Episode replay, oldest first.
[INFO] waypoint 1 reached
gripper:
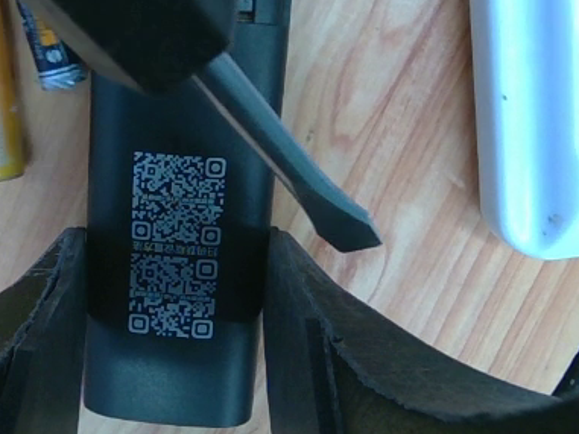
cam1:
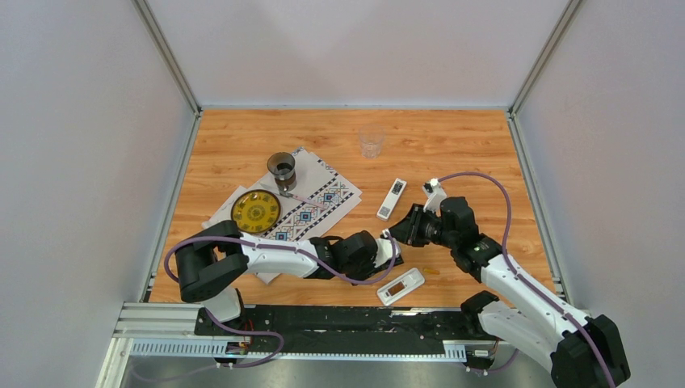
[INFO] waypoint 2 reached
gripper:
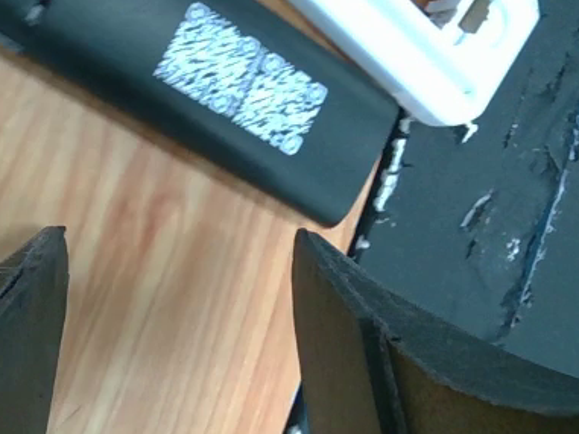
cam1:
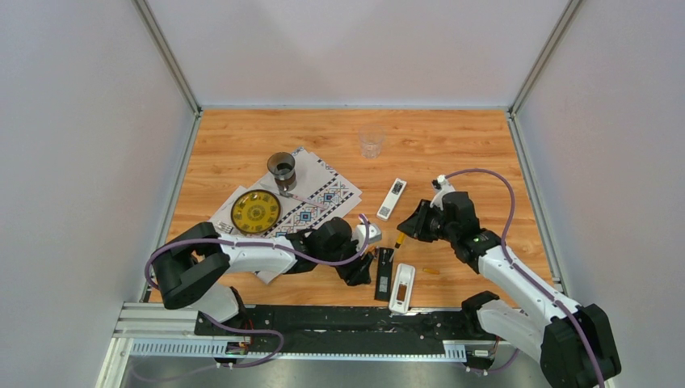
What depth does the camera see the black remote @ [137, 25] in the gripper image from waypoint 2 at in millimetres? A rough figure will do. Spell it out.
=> one hundred thirty-six millimetres
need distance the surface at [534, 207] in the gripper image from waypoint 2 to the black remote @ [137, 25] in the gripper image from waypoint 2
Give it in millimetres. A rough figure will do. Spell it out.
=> one hundred forty-three millimetres
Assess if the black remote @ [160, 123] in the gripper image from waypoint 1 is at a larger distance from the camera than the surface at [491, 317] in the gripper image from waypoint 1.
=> no
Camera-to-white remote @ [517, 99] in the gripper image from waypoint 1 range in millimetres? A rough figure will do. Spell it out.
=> one hundred thirty-three millimetres
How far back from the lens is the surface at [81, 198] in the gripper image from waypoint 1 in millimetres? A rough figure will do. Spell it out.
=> one hundred forty-six millimetres
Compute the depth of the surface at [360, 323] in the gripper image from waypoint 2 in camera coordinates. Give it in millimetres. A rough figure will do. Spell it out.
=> ninety-seven millimetres
